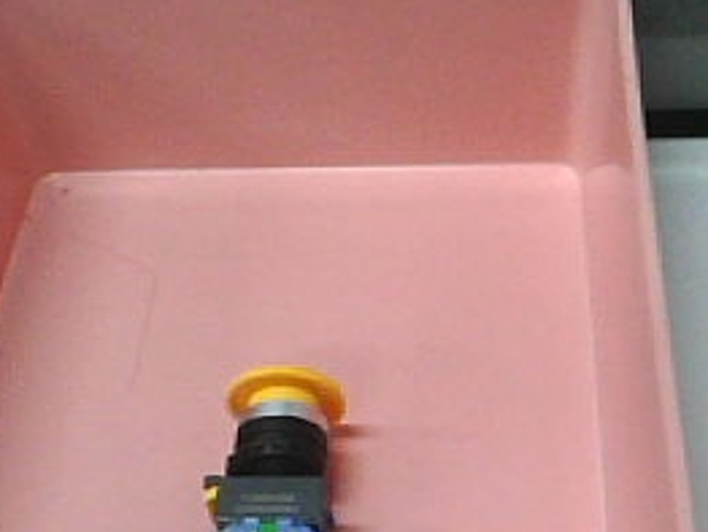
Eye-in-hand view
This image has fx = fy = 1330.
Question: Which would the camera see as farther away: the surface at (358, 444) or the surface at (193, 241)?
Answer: the surface at (193, 241)

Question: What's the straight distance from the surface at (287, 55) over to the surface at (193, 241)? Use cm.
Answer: 8.0 cm

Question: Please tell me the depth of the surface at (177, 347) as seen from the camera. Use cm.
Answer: 47.3 cm

